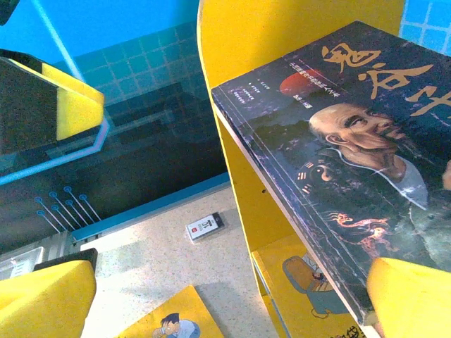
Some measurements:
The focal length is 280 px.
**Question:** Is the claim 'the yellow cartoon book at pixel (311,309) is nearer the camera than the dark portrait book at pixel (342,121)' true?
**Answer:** no

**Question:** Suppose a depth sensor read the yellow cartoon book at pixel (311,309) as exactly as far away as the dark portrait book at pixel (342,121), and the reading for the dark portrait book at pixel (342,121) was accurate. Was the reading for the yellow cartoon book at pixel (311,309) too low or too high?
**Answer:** too low

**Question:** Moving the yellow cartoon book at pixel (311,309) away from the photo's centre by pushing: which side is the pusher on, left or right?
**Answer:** left

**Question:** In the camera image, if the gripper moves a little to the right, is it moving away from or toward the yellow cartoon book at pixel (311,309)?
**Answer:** toward

